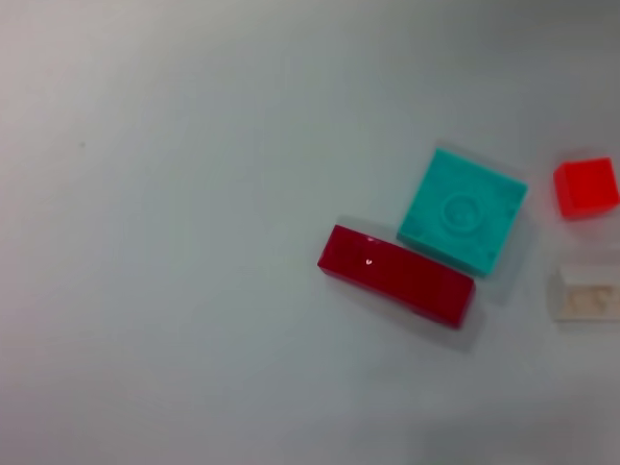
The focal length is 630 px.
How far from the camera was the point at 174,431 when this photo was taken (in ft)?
0.654

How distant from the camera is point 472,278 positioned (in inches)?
7.79

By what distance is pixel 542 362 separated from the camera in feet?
0.657

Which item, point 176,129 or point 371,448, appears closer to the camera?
point 371,448

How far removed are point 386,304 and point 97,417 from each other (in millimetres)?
99

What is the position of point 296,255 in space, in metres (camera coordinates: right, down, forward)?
(-0.004, 0.008, 0.212)

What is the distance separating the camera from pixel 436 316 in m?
0.197

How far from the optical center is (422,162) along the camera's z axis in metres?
0.219

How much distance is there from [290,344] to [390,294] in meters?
0.037

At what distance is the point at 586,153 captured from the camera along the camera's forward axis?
21.7 cm

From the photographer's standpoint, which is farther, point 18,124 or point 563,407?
point 18,124

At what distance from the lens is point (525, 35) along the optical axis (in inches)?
9.00

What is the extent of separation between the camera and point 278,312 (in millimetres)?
208

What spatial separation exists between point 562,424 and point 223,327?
0.361 feet

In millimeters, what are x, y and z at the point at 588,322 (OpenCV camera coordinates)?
(89, 29, 203)

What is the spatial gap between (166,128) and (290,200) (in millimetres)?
52

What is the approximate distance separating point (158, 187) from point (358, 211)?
0.230 feet

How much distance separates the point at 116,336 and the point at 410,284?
3.83 inches

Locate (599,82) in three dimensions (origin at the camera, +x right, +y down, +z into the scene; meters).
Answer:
(0.101, -0.052, 0.223)

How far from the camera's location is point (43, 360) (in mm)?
207

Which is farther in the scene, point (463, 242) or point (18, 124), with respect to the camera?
point (18, 124)
